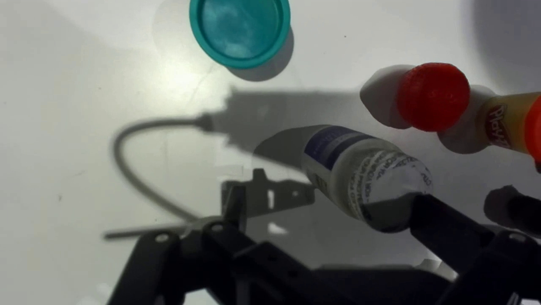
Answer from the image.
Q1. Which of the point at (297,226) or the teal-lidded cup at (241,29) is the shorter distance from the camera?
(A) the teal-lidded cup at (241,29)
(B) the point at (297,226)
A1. A

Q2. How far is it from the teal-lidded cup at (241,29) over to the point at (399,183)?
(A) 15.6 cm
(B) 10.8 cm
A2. B

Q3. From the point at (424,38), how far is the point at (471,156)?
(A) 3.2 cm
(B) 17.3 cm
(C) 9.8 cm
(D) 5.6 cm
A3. C

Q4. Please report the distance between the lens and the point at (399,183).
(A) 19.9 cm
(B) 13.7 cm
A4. B

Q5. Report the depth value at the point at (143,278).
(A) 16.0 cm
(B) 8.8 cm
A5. B

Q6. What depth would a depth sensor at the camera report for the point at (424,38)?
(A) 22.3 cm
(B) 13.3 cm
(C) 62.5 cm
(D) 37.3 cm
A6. A

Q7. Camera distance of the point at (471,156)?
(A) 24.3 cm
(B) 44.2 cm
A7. A

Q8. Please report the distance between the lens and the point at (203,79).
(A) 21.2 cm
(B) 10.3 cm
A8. A

